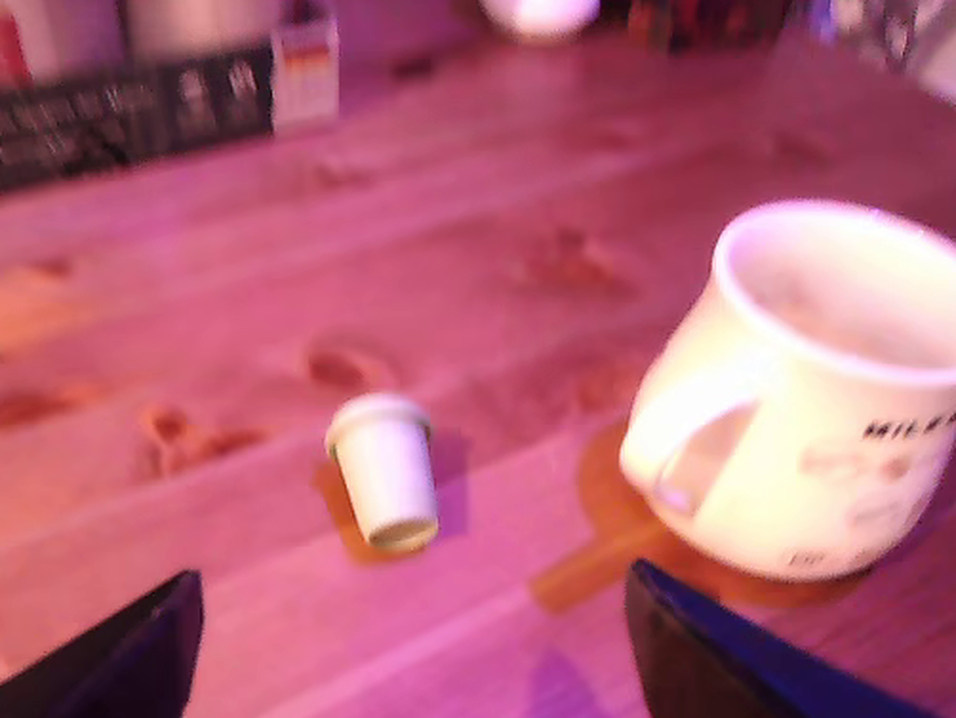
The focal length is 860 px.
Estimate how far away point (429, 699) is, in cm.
24.0
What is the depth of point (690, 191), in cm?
43.9
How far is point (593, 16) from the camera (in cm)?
56.3
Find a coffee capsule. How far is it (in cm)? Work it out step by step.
Position in the image: (385, 471)
Opposite edges: (374, 393), (387, 550)
Span in pixels = √((387 - 374)² + (550 - 393)²) = 158 px
True span ≈ 5.0 cm
Depth = focal length · true span / span in pixels = 860 · 5.0 / 158 = 27.2 cm
